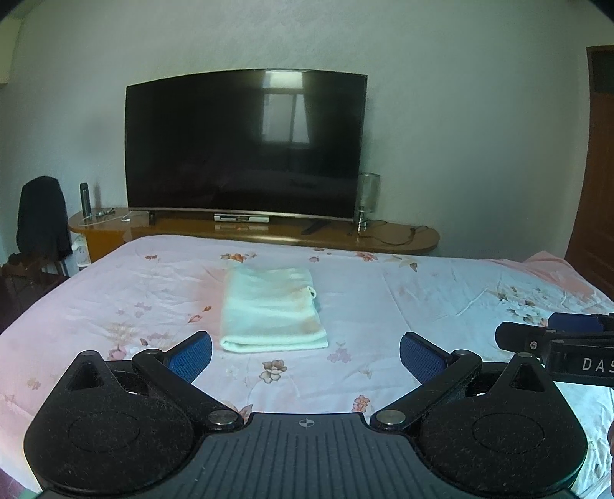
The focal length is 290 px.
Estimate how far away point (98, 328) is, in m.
0.41
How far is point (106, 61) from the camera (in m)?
1.11
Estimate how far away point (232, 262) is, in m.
0.72
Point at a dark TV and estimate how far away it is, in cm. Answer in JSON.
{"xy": [244, 141], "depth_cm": 112.8}
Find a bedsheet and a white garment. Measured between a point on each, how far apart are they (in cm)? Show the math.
Bedsheet: at (154, 291), depth: about 55.8 cm
White garment: at (269, 312), depth: about 50.4 cm
Difference in the image plane: about 26.4 cm
Depth difference = 55.8 - 50.4 = 5.4 cm
Total distance = sqrt(difference in the image plane^2 + depth difference^2) = sqrt(26.4^2 + 5.4^2) = 26.9 cm
